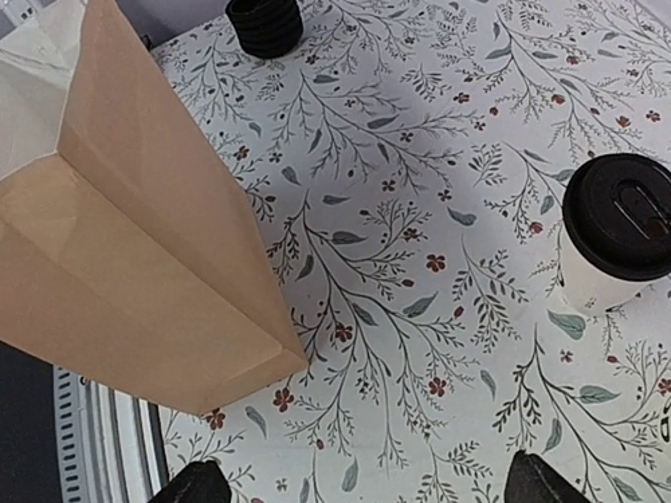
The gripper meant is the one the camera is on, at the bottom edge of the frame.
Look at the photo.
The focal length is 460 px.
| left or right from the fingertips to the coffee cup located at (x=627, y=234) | Right. |
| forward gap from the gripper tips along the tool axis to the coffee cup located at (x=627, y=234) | 14.8 cm. |
